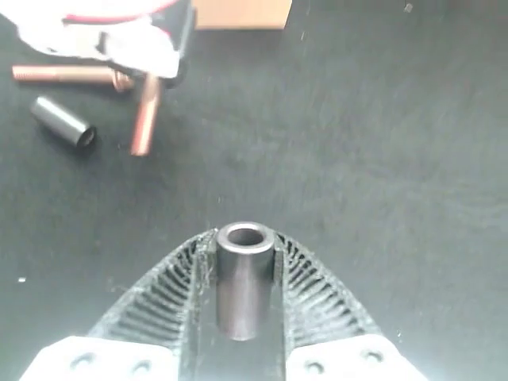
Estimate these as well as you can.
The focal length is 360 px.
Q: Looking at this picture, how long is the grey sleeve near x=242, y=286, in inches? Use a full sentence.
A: The longest measurement of the grey sleeve near x=242, y=286 is around 1.7 in.
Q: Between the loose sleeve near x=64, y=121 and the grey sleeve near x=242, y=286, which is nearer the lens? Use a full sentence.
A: When the grey sleeve near x=242, y=286 and the loose sleeve near x=64, y=121 are compared by distance to the camera, the closer is the grey sleeve.
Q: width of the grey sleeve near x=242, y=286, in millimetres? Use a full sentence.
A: The estimated width of the grey sleeve near x=242, y=286 is 20 mm.
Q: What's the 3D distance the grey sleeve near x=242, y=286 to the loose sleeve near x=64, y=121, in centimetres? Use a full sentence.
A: The real-world distance between the grey sleeve near x=242, y=286 and the loose sleeve near x=64, y=121 is approximately 16.6 cm.
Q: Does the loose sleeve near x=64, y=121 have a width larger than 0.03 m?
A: Nope.
